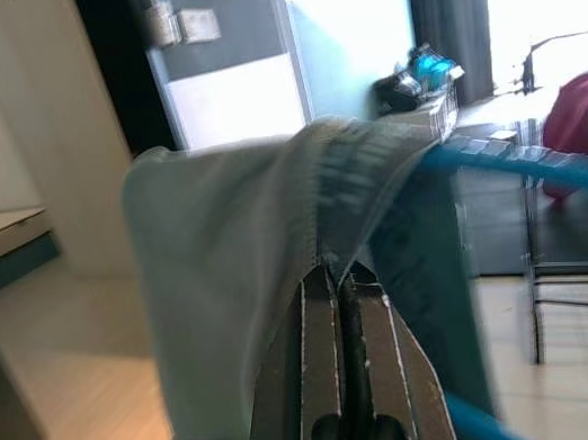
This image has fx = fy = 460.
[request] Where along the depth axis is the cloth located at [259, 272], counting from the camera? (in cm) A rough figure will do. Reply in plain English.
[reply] It's roughly 13cm from the lens.
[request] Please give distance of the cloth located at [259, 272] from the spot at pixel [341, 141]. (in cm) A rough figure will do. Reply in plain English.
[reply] roughly 4cm
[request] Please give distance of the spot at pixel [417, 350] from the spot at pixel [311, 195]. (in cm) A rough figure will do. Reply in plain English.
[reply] Around 5cm.
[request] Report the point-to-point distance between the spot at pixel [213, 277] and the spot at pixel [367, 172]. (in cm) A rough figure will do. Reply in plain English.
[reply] Roughly 7cm.
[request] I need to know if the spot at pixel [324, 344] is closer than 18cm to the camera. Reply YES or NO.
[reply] YES.
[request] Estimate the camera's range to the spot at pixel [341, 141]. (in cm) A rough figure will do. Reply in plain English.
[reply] Estimated at 12cm.
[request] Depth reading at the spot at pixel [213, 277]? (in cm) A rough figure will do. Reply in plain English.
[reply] 15cm.
